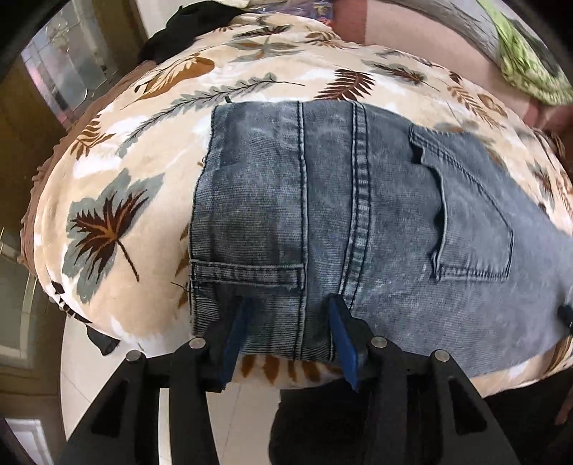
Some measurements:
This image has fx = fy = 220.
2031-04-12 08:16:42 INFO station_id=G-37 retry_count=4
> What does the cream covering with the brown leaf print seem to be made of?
Soft fabric
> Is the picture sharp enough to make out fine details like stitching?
Yes, the stitching can be seen clearly.
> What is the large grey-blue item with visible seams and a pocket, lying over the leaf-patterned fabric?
A denim garment
> From the camera, how far is the spot at column 251, row 275?
The camera is separated from the spot at column 251, row 275 by 4.2 in.
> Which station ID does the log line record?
The log line records station ID G-37.
